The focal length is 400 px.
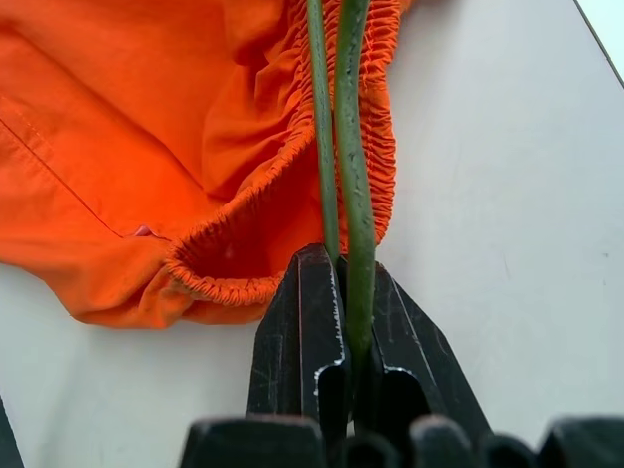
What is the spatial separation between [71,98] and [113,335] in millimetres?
114

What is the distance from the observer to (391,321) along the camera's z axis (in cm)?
6.6

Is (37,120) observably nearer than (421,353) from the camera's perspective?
No

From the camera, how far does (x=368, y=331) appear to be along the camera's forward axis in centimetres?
6.4

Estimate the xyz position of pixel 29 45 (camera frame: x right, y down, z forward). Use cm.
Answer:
(-13.6, -9.1, 18.9)

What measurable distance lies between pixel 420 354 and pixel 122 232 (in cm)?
15.1

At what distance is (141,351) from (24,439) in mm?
56

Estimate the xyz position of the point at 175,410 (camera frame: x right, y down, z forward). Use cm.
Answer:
(-5.9, 7.7, 17.2)

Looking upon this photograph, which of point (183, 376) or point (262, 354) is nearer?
point (262, 354)

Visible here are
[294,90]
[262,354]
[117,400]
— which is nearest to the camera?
[262,354]

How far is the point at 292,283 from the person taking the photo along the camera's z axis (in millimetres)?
73

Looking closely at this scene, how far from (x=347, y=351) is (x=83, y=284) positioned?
4.35 inches

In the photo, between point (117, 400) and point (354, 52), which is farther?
point (117, 400)

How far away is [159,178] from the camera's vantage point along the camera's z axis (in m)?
0.176

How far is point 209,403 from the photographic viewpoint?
0.570 feet

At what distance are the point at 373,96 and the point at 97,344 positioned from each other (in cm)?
15.6

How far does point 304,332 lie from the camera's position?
0.204 feet

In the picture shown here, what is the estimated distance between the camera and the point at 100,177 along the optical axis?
0.586 ft

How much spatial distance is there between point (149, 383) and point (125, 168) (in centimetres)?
9.6

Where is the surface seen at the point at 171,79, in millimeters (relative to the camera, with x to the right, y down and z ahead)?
(-60, -67, 170)

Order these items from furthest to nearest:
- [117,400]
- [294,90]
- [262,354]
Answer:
[117,400]
[294,90]
[262,354]

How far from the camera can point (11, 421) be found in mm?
162

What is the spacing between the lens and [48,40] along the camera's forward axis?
0.609 ft
